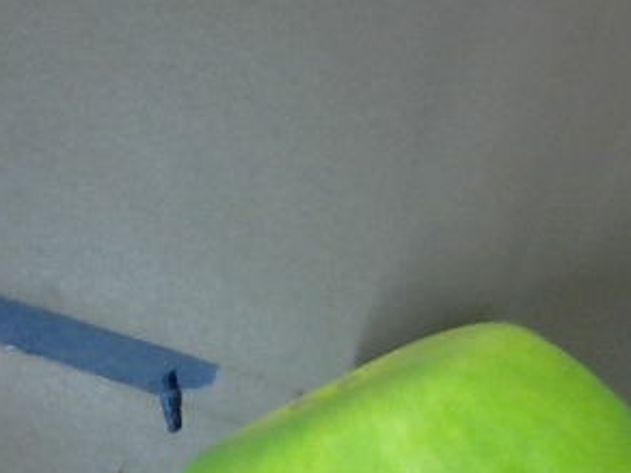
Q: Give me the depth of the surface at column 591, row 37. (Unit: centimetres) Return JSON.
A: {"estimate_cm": 17.7}
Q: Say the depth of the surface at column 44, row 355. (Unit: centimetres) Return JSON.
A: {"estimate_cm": 20.4}
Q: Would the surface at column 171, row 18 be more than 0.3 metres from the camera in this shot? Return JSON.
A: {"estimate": false}
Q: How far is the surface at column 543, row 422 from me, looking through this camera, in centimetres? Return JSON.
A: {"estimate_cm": 13.3}
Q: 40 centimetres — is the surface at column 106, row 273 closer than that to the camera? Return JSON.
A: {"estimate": true}
